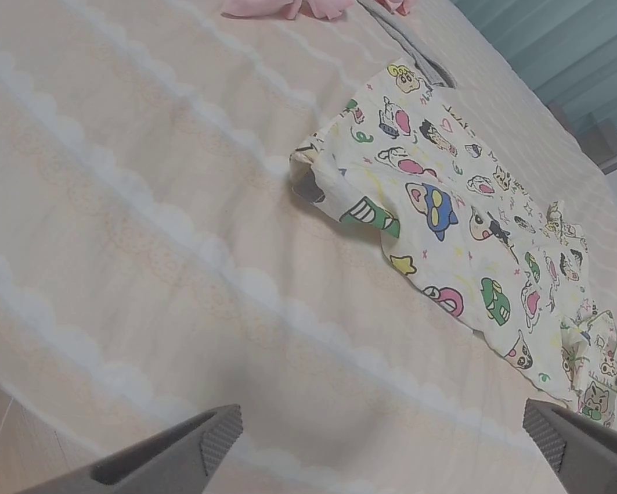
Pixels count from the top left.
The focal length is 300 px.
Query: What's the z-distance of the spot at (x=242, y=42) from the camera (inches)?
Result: 9.5 inches.
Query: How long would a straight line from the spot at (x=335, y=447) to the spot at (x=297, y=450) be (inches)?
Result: 0.9 inches.
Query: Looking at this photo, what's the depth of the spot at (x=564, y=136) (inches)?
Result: 32.3 inches.
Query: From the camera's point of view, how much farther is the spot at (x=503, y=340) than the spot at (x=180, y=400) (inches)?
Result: 3.9 inches.
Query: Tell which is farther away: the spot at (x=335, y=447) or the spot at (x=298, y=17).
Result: The spot at (x=298, y=17).
